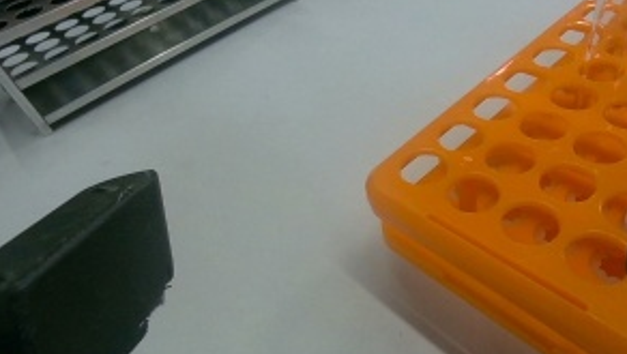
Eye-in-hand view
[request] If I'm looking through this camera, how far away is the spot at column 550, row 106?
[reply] It's roughly 17.7 centimetres from the lens.
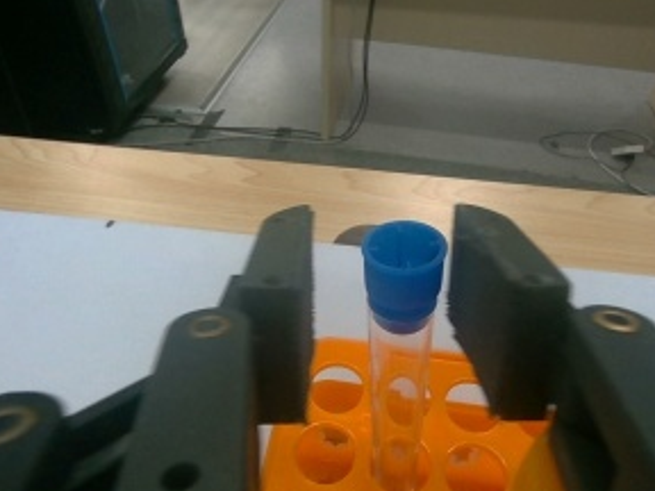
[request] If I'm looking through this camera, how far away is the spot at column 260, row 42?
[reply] It's roughly 212.1 centimetres from the lens.
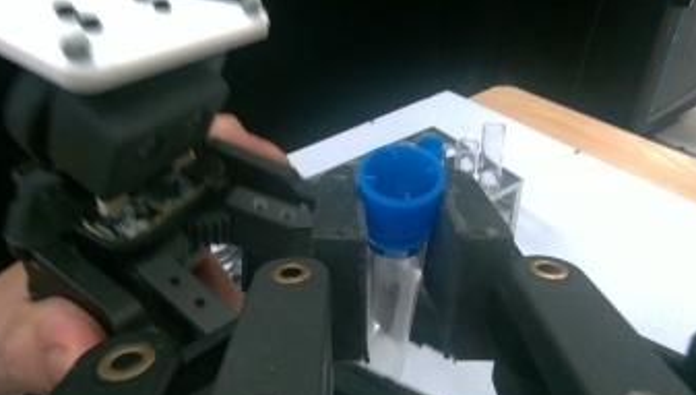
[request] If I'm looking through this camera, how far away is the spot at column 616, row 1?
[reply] It's roughly 118.4 centimetres from the lens.
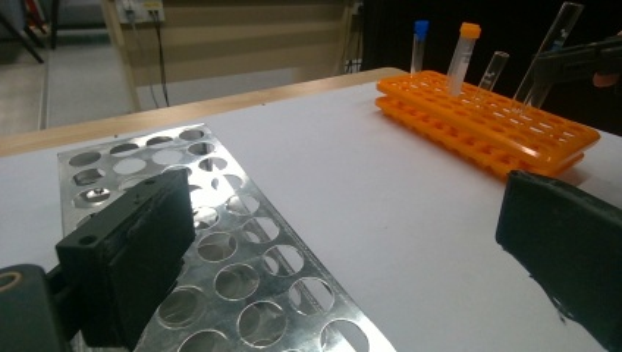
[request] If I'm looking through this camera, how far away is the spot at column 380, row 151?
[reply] It's roughly 38.5 centimetres from the lens.
